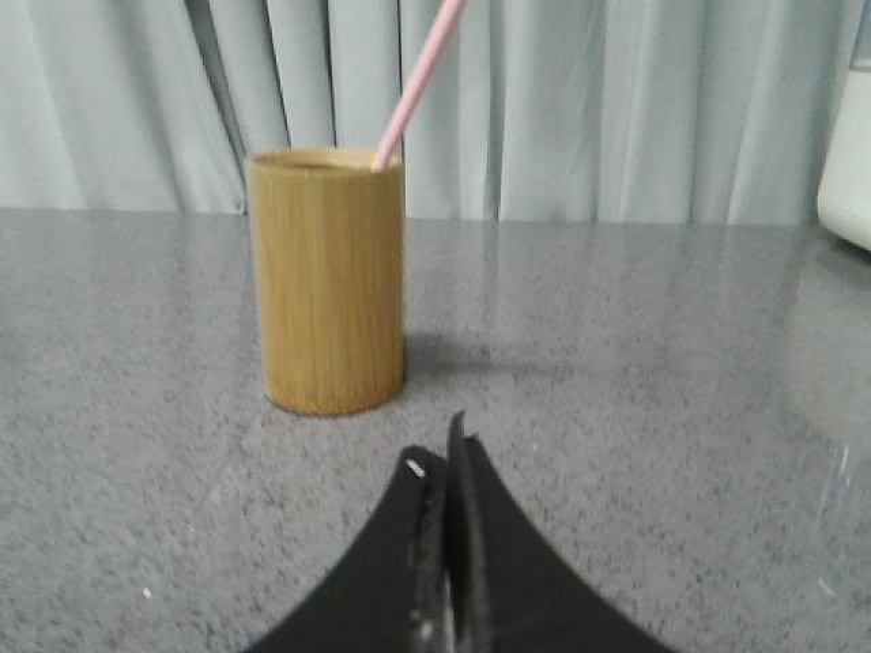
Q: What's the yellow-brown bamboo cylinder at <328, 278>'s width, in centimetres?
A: About 7.6 centimetres.
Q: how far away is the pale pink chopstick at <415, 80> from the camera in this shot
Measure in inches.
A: About 12.6 inches.
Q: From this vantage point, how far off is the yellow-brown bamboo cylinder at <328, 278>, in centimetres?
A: About 33.4 centimetres.
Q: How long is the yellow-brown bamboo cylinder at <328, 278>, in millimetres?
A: About 151 millimetres.
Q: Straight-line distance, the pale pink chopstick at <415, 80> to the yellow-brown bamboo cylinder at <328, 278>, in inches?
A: About 4.1 inches.
